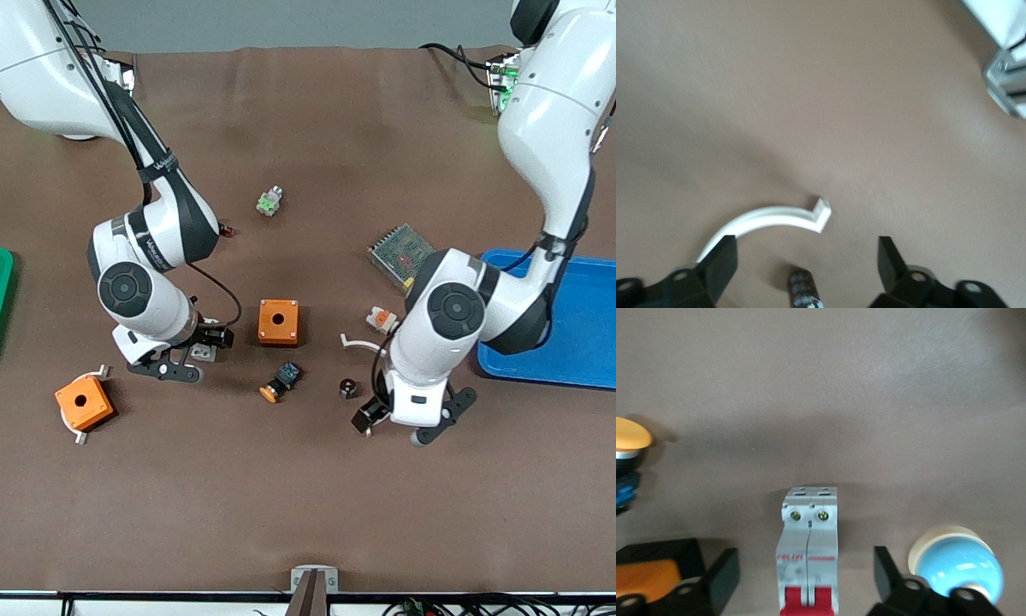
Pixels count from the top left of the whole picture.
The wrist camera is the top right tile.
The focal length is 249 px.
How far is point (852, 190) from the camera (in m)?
0.263
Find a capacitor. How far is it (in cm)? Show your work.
Pixel: (804, 289)
Endpoints: (787, 288), (816, 288)
Apparent size = 816 - 787 = 29 px
Actual size: about 2.9 cm
Distance from the camera = focal length * actual size / apparent size = 249 * 2.9 / 29 = 24.9 cm
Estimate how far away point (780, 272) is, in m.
0.253
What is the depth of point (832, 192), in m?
0.258
